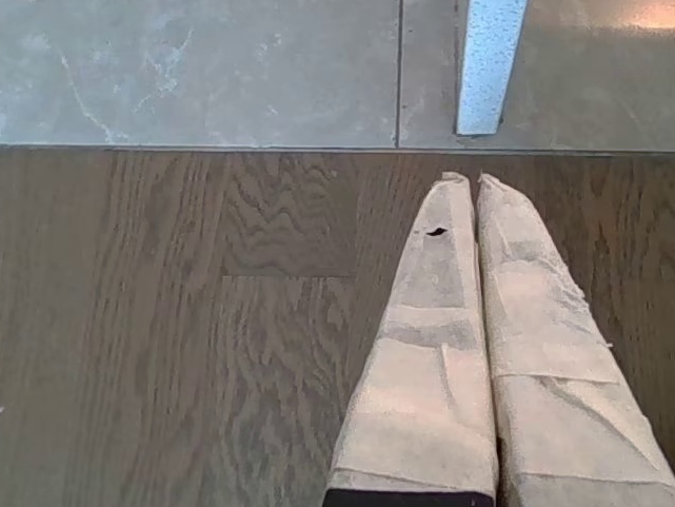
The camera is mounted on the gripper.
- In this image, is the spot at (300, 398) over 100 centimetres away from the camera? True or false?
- false
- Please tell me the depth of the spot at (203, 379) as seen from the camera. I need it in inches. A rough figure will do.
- around 27 inches
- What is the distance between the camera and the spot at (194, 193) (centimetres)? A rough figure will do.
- around 73 centimetres
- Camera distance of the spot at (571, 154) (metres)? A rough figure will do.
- around 0.69 metres
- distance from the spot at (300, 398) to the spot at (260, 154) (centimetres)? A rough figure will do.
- around 26 centimetres
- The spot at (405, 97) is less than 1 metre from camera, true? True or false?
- true
